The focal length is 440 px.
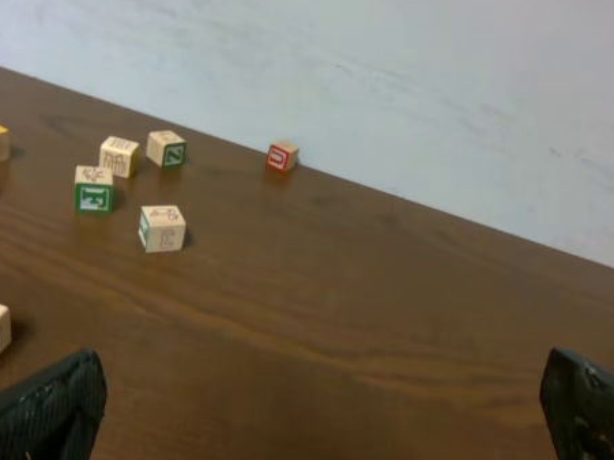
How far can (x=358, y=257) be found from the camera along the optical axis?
461 millimetres

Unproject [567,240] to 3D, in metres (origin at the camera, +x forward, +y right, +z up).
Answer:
(0.628, 0.376, -0.015)

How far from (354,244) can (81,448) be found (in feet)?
1.32

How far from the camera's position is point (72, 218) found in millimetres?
380

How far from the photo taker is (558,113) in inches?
21.54

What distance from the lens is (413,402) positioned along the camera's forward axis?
32.0 cm

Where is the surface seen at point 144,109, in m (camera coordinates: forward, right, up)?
(0.604, -0.221, 0.164)

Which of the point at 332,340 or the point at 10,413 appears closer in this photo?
the point at 10,413

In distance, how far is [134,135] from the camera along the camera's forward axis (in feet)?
1.77

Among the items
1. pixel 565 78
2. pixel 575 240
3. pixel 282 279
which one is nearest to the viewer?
pixel 282 279

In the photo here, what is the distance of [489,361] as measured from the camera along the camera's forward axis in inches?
15.06

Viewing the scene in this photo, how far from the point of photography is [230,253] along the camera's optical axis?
403mm

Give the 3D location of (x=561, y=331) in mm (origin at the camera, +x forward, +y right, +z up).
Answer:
(457, 267, -107)

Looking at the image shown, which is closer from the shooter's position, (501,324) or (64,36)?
(501,324)

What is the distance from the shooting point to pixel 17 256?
325mm

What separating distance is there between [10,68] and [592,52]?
0.74m

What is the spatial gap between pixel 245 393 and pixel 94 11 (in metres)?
0.51

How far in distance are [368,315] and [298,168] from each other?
278 millimetres

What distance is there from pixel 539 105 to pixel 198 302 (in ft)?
1.57

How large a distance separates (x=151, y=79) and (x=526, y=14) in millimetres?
469

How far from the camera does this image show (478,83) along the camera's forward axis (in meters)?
0.54

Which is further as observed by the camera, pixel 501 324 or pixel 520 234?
pixel 520 234

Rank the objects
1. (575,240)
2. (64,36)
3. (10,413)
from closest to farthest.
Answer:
(10,413), (64,36), (575,240)
